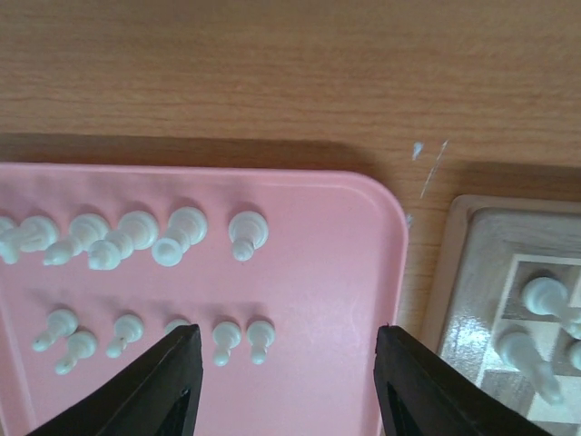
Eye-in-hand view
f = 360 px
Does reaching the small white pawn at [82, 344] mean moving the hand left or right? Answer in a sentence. With the gripper as reference, the small white pawn at [82, 344] sits to the left.
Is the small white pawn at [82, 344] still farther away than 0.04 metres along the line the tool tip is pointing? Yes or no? Yes.
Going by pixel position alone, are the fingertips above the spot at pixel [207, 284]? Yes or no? No.
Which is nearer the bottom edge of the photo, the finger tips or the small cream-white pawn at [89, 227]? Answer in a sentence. The finger tips are nearer the bottom of the photo than the small cream-white pawn at [89, 227].
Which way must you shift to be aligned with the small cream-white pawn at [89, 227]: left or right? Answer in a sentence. To reach the small cream-white pawn at [89, 227], the hand has to go left.
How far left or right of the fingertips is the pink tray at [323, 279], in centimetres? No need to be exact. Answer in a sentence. To line the gripper up with the pink tray at [323, 279], it needs to move 2 centimetres to the right.
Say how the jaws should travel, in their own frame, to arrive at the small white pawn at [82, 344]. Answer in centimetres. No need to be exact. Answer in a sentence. The gripper should go 11 centimetres to the left, 7 centimetres down and 7 centimetres forward.
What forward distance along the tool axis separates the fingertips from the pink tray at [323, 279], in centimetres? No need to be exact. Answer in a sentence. The forward offset of the pink tray at [323, 279] from the gripper's fingertips along the gripper's pointing direction is 9 centimetres.
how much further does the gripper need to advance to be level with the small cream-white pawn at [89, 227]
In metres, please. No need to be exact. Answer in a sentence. The forward distance from the fingertips along the approach axis to the small cream-white pawn at [89, 227] is 0.08 metres.
